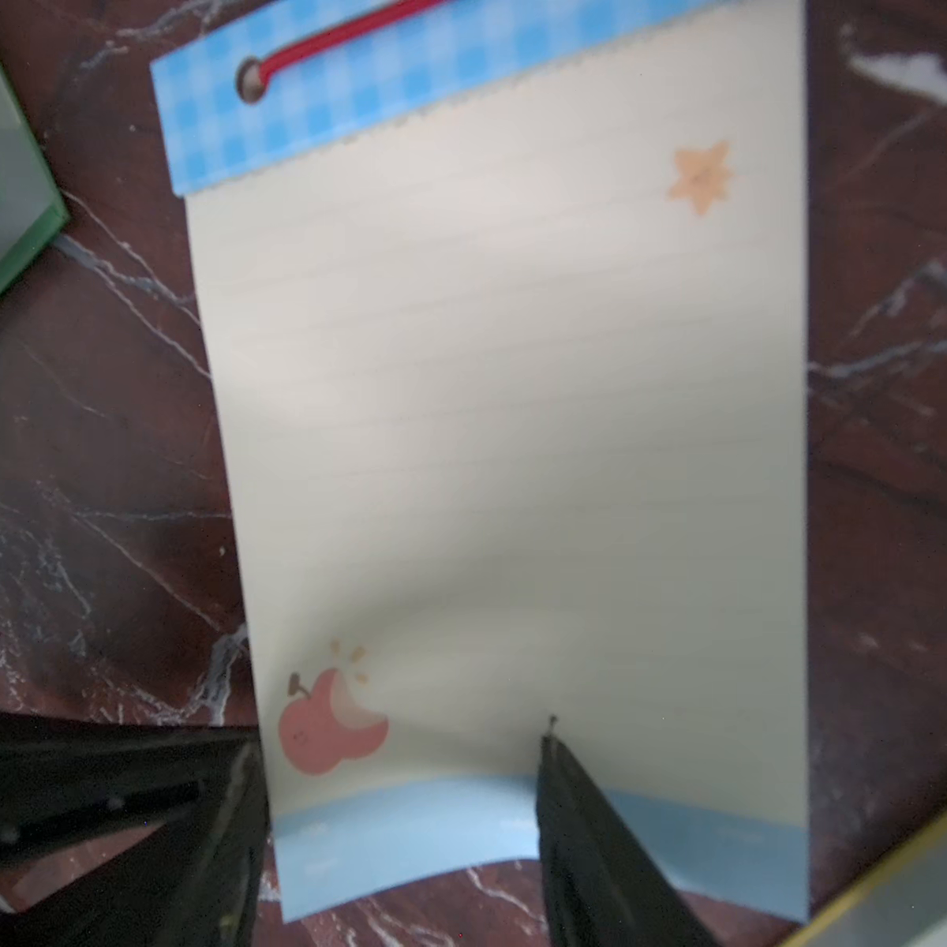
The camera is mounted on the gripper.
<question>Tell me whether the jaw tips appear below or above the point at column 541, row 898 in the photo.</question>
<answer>Above</answer>
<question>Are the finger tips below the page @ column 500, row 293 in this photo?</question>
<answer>Yes</answer>
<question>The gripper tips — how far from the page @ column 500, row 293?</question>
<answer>7.9 centimeters</answer>
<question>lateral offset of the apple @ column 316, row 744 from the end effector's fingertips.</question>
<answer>Left 1.7 centimeters</answer>
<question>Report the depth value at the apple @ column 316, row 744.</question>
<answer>11.0 centimeters</answer>
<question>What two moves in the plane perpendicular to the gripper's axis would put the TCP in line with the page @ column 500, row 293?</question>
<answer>Right 1.6 centimeters, up 7.2 centimeters</answer>
